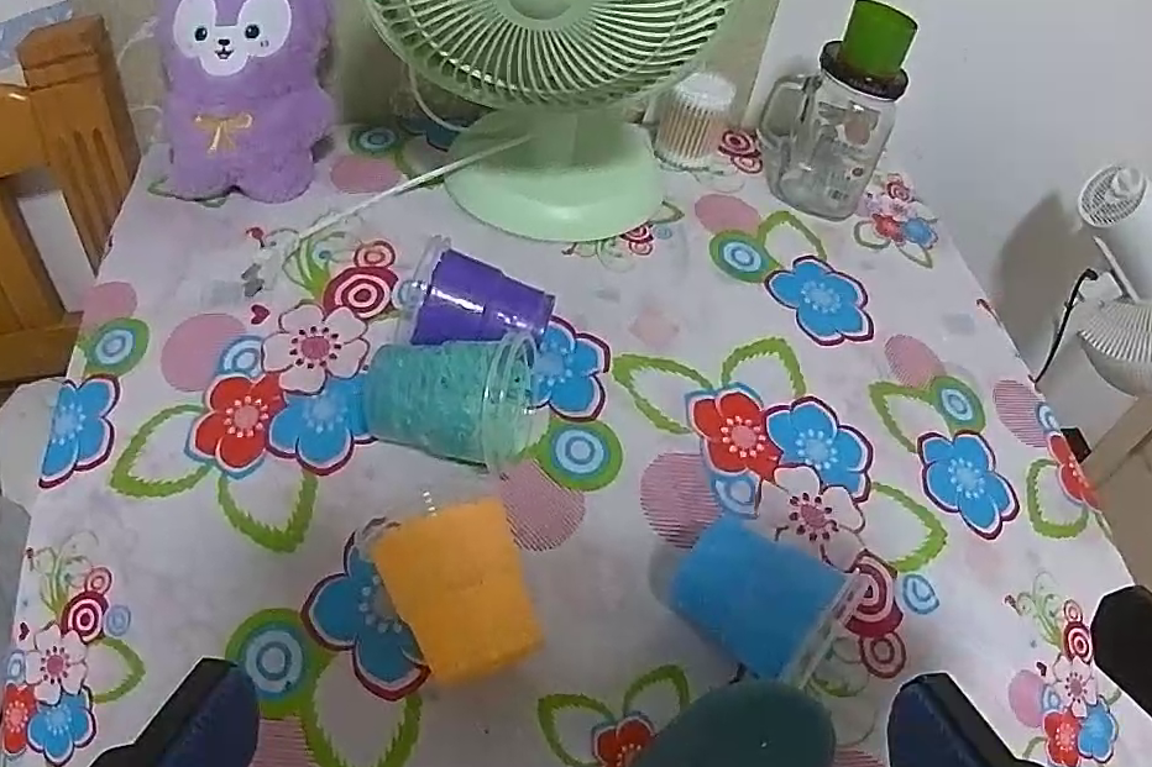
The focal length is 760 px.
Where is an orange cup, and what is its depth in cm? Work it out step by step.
Position in the image: (457, 589)
Edge pixels: (431, 513), (485, 676)
Apparent span = √((485 - 431)² + (676 - 513)²) = 172 px
Real span ≈ 7.4 cm
Depth = focal length × real span / apparent span = 760 × 7.4 / 172 = 32.7 cm
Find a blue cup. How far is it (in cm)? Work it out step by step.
Position in the image: (754, 595)
Edge pixels: (724, 652), (785, 542)
Apparent span = √((785 - 724)² + (652 - 542)²) = 126 px
Real span ≈ 5.9 cm
Depth = focal length × real span / apparent span = 760 × 5.9 / 126 = 35.6 cm
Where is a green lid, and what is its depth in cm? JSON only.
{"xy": [879, 37], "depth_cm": 46.6}
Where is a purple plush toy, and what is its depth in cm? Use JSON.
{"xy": [247, 50], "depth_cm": 43.8}
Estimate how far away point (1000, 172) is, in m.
0.75
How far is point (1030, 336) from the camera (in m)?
1.04
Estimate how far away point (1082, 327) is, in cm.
75.7
